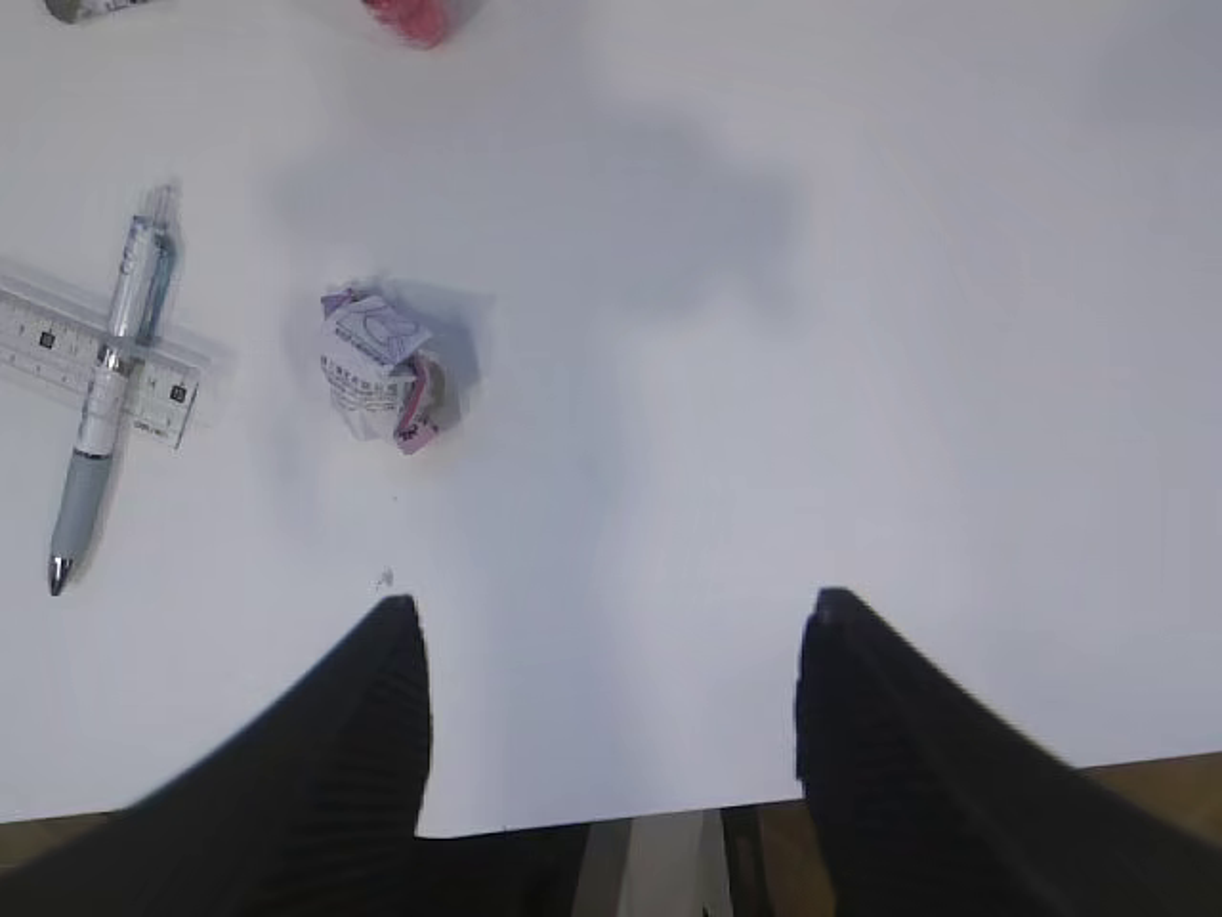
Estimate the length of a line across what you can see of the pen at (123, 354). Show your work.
True size ~ 14.5 cm
Opposite edges: (66, 580), (167, 186)
Size in the image = sqrt((167 - 66)**2 + (580 - 186)**2) = 407 px
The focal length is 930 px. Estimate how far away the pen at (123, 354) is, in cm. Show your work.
Depth = focal length * true size / size in the image = 930 * 14.5 / 407 = 33.1 cm
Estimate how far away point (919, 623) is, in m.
0.31
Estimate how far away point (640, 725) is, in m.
0.33
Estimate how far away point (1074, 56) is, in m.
0.29
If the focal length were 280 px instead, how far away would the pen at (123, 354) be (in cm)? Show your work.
Depth = focal length * true size / size in the image = 280 * 14.5 / 407 = 10.0 cm
